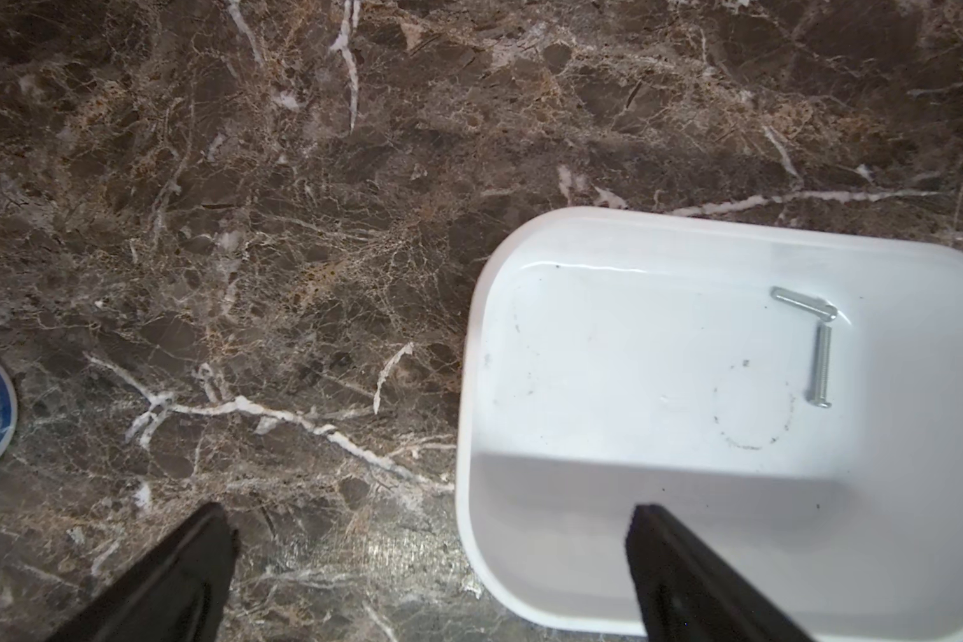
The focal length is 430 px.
1. Estimate how far the box at <650, 362> sits to the left or right of the gripper tips. (in mm) Count right as positive.
+124
2. how far away is the box at <650, 362> from the camera in this shot
(in mm)
243
